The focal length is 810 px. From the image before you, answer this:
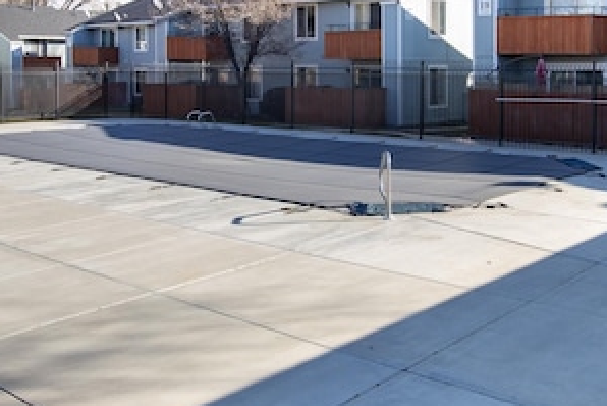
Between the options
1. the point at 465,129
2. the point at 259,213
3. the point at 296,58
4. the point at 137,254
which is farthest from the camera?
the point at 296,58

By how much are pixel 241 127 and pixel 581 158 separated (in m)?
12.7

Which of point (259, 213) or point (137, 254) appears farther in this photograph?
point (259, 213)

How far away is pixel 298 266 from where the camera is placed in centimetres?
852

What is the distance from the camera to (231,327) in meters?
6.63

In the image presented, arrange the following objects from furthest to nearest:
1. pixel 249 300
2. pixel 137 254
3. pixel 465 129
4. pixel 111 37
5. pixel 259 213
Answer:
pixel 111 37, pixel 465 129, pixel 259 213, pixel 137 254, pixel 249 300

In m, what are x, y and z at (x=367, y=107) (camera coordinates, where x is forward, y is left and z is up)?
(27.55, -2.20, 3.28)

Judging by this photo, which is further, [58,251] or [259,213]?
[259,213]

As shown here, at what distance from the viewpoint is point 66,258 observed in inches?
361

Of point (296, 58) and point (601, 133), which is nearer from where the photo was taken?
point (601, 133)

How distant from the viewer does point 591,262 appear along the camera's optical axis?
8.53 metres

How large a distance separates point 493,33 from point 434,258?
1789 cm

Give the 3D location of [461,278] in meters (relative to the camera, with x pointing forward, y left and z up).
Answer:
(8.00, -1.54, -0.73)

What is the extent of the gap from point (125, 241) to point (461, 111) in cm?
2265

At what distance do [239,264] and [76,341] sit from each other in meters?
2.49

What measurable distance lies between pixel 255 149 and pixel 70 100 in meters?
17.0

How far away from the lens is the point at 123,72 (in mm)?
37095

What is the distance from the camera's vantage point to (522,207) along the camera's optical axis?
11.6 m

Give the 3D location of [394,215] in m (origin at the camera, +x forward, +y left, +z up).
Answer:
(11.03, -1.23, -0.16)

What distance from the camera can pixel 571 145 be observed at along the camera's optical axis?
20.6 m

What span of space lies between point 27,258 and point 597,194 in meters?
8.52

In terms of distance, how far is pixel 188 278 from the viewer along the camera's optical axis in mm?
8147

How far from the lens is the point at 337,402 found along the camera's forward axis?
5.22 m
